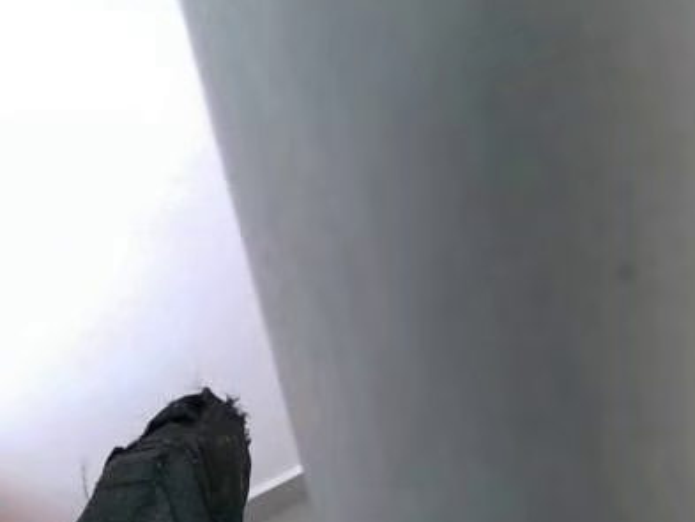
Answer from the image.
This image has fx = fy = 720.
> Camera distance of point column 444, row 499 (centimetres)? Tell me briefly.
Its depth is about 5.6 cm.
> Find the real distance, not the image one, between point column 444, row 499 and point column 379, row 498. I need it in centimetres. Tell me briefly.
0.6 cm or so.
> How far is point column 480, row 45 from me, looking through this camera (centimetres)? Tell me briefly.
That's 5.6 cm.
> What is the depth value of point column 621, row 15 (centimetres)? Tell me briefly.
Depth: 5.7 cm.
